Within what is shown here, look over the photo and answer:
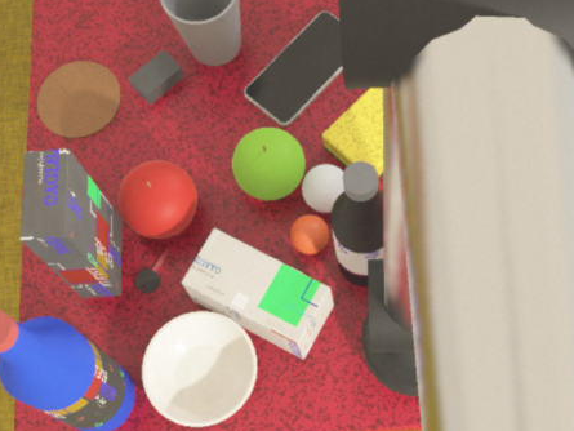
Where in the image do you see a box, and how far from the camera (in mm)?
[258,293], 987 mm

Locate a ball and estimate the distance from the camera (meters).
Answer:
[310,234], 1.037 meters

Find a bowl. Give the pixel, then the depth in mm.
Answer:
(199,369), 1036 mm

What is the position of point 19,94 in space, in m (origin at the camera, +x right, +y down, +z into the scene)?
(-0.538, -0.243, 2.035)

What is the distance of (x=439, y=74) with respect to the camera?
0.997 feet

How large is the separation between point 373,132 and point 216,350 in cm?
28.4

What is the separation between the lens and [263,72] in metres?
1.14

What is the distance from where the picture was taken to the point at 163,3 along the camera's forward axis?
3.481 feet

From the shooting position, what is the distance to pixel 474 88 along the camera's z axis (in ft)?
0.98

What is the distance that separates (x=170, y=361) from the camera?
3.403ft

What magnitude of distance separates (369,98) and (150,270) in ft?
0.98

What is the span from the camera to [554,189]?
0.30 m

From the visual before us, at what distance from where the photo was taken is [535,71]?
0.30 m

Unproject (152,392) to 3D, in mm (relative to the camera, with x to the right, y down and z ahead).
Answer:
(-134, 177, 1007)

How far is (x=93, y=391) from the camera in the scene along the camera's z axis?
90.5 centimetres

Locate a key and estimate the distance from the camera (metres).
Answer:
(151, 276), 1.076 metres
